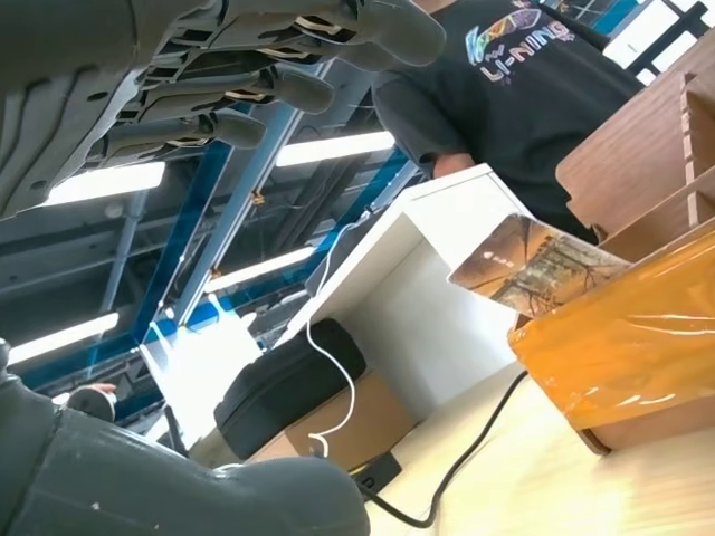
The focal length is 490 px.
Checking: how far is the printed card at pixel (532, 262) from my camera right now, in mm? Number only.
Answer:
210
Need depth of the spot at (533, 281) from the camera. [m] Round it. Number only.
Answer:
0.22
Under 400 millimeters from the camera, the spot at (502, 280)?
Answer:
yes
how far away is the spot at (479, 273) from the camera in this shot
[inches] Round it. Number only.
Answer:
8
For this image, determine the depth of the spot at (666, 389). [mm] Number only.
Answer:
209
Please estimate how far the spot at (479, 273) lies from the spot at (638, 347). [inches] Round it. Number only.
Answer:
3
